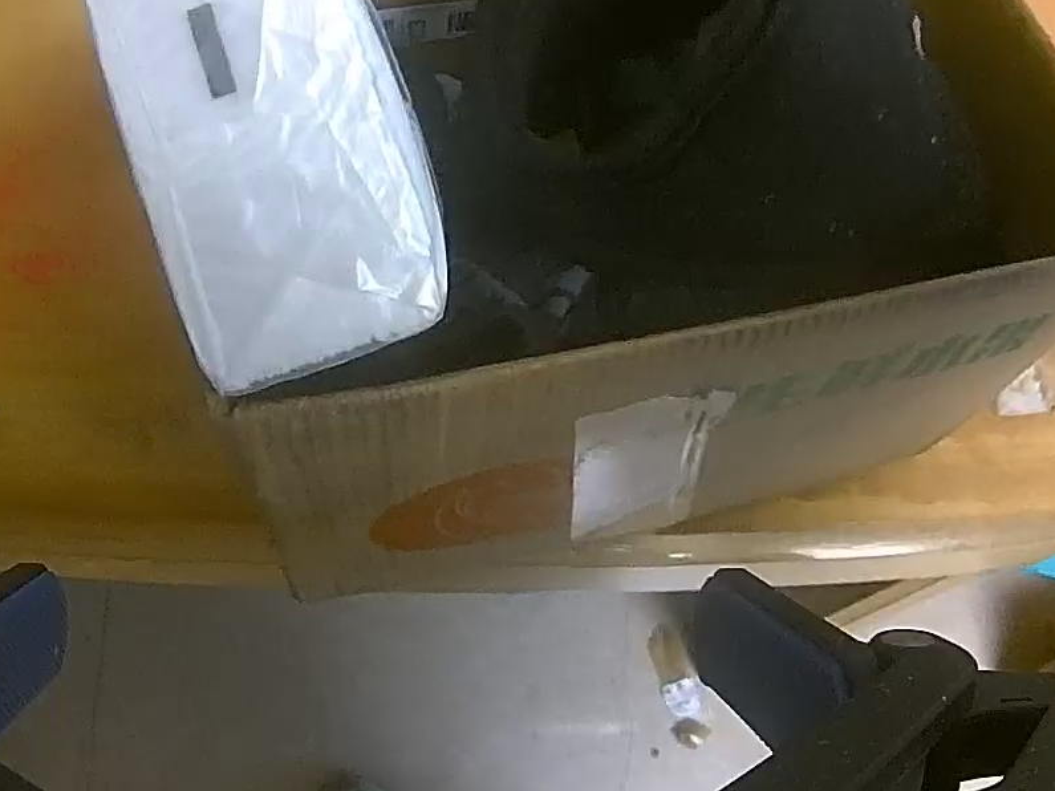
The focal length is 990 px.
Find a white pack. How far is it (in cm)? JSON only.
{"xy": [259, 126], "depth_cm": 17.7}
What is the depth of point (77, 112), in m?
0.444
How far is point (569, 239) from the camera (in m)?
0.227
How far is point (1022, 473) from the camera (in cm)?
36.2
